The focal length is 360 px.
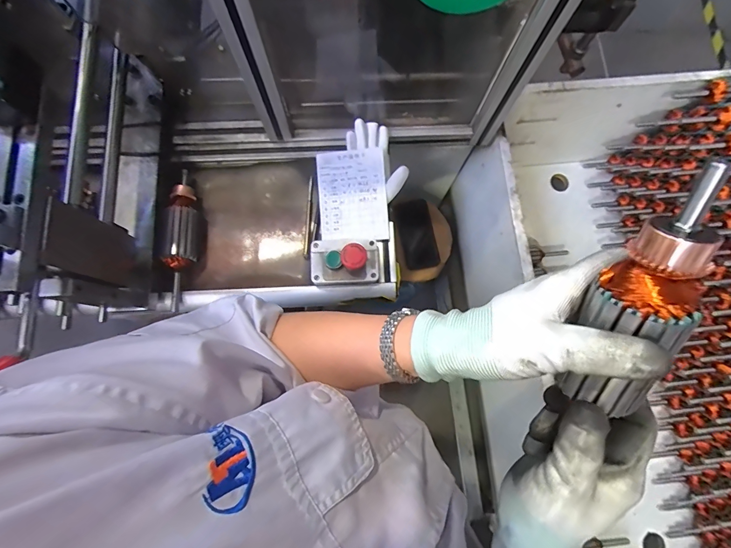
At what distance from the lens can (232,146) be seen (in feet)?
2.045

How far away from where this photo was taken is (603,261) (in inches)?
8.99

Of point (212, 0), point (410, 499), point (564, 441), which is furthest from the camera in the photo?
point (212, 0)

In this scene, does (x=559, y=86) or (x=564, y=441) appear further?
(x=559, y=86)

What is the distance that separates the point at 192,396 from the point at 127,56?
578 millimetres

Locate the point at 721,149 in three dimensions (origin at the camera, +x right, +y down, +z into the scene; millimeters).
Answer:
(657, -230, 673)

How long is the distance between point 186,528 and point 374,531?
0.117m

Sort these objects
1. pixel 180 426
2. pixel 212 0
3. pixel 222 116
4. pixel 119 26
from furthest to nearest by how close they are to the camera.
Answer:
pixel 222 116
pixel 119 26
pixel 212 0
pixel 180 426

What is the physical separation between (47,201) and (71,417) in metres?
0.296

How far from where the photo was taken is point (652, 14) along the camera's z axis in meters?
1.586

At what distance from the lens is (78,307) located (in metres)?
0.563

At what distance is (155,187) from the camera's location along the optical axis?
0.569m

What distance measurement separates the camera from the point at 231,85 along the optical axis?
64.4cm

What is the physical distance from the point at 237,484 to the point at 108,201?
0.455 metres

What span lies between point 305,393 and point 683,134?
0.925m

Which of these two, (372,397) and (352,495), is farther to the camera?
(372,397)

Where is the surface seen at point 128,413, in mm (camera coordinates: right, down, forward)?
(-125, 73, 192)

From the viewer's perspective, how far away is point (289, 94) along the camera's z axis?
599mm

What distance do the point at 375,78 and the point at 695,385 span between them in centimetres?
88.0

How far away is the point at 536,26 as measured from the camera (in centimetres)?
41.4

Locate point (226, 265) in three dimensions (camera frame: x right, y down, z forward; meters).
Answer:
(-0.230, -0.014, 0.604)

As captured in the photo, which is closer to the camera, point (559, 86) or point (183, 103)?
point (183, 103)

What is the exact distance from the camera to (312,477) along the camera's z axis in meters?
0.224
